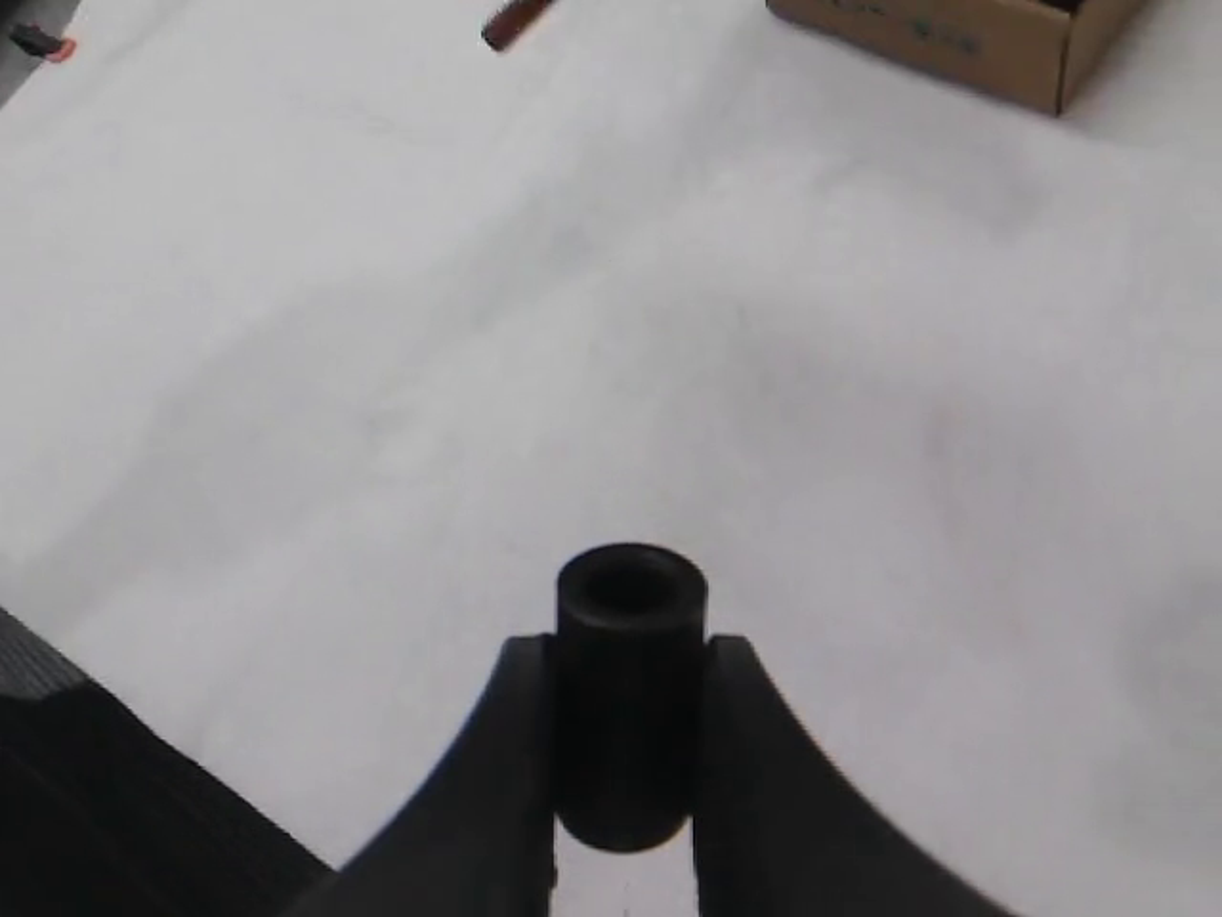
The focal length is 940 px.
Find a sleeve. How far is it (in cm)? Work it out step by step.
Position in the image: (631, 738)
Edges: (611, 850), (638, 546)
Apparent span = √((638 − 611)² + (850 − 546)²) = 305 px
Actual span ≈ 3.5 cm
Depth = focal length × actual span / apparent span = 940 × 3.5 / 305 = 10.8 cm
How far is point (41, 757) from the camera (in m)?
0.41
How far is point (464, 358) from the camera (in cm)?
42.2
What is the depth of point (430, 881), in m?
0.07
